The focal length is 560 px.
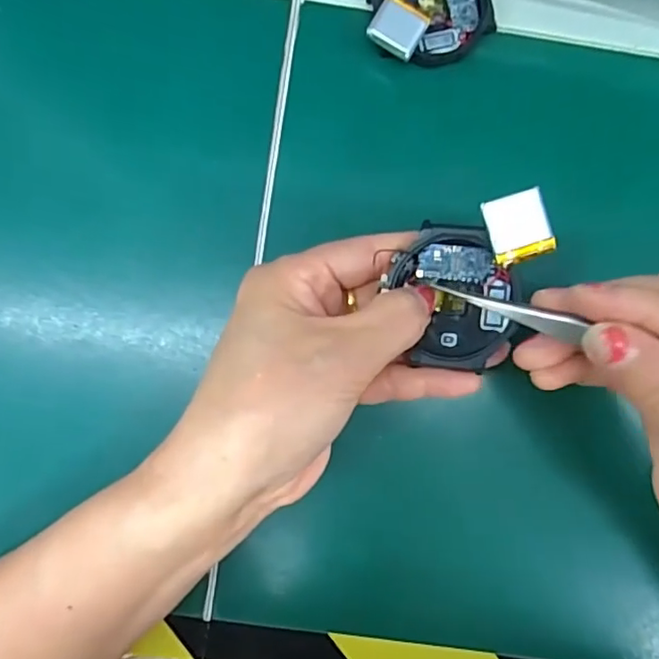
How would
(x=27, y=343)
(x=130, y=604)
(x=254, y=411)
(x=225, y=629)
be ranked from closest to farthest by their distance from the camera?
1. (x=254, y=411)
2. (x=130, y=604)
3. (x=225, y=629)
4. (x=27, y=343)

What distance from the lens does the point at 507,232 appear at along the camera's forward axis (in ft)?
0.624

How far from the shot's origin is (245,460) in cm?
16.7

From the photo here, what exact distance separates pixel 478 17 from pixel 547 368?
0.542 ft

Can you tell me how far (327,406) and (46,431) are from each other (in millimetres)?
303

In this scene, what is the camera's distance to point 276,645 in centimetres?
25.0

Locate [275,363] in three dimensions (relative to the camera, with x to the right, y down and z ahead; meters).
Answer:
(-0.016, 0.010, 0.173)

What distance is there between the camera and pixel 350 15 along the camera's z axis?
0.260 m

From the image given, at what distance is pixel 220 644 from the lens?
0.245 meters

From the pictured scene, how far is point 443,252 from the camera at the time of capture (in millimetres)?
202

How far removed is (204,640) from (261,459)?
127mm

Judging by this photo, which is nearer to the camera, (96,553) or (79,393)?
(96,553)

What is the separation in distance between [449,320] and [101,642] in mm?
168

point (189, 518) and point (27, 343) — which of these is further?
point (27, 343)

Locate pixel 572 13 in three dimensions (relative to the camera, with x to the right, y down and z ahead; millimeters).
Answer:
(113, -146, 256)

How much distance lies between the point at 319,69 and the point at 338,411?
0.169m

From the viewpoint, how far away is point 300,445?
0.172 m

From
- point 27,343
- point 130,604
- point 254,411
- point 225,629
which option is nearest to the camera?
point 254,411

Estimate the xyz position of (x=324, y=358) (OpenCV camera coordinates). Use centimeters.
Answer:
(-0.2, 0.9, 17.3)

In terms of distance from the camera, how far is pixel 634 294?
0.549 ft

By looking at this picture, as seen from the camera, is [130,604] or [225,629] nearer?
[130,604]

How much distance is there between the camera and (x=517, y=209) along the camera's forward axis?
0.189 metres
